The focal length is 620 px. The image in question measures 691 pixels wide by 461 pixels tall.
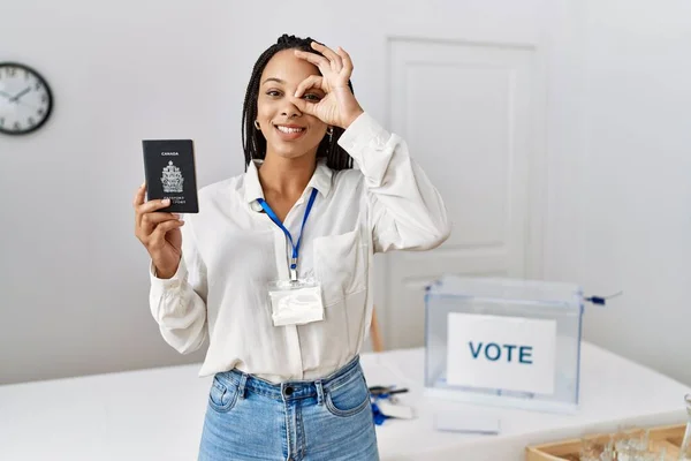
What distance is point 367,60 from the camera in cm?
262

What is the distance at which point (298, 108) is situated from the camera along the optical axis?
3.70 ft

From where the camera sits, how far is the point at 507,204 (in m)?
3.01

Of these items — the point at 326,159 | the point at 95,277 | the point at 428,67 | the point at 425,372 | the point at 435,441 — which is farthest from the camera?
the point at 428,67

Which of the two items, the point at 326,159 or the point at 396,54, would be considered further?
the point at 396,54

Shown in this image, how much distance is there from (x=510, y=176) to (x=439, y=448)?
5.77 feet

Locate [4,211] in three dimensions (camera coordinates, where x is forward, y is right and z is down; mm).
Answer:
(2184, -1194, -66)

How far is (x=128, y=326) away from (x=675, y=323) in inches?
83.1

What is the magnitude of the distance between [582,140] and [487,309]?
4.70 ft

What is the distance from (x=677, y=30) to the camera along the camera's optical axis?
2.35m

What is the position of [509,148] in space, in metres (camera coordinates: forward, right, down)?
(2.98, 0.78, -0.39)

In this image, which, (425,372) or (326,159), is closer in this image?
(326,159)

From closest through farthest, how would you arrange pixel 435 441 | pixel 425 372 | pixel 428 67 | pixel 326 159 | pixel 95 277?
pixel 326 159 < pixel 435 441 < pixel 425 372 < pixel 95 277 < pixel 428 67

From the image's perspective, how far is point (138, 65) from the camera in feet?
7.55

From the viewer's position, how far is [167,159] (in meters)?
1.07

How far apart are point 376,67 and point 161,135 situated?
3.04 feet

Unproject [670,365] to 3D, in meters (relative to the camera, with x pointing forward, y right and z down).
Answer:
(2.46, 1.28, 0.53)

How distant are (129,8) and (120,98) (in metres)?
0.33

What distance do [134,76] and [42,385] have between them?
112 centimetres

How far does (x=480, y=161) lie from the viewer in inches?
115

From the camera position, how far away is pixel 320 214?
1170 mm

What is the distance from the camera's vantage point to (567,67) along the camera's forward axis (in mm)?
2984
